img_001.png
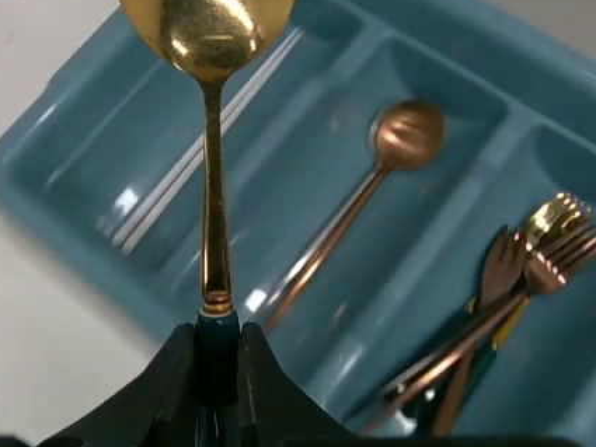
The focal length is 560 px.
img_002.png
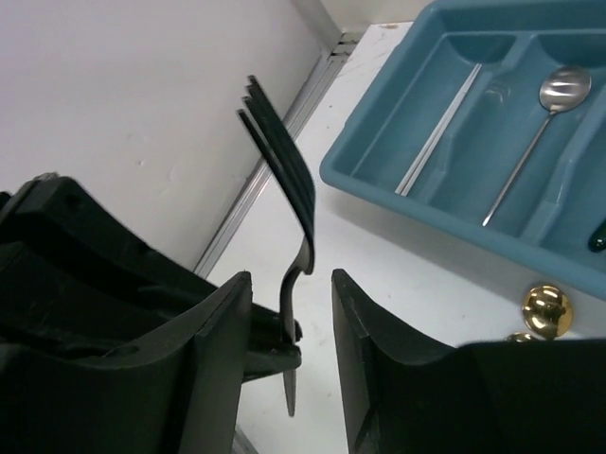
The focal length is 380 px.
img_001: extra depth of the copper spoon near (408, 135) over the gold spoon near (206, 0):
29.8 cm
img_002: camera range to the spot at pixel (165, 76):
64.1 cm
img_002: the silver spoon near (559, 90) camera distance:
42.3 cm
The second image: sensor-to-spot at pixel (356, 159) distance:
50.1 cm
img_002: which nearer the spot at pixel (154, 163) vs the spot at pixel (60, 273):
the spot at pixel (60, 273)
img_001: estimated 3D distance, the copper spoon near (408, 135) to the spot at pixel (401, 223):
6.6 cm
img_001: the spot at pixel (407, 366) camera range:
37.8 cm
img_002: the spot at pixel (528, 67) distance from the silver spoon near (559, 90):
4.4 cm
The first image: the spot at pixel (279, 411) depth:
8.5 cm
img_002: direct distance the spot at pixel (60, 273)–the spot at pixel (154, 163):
60.2 cm
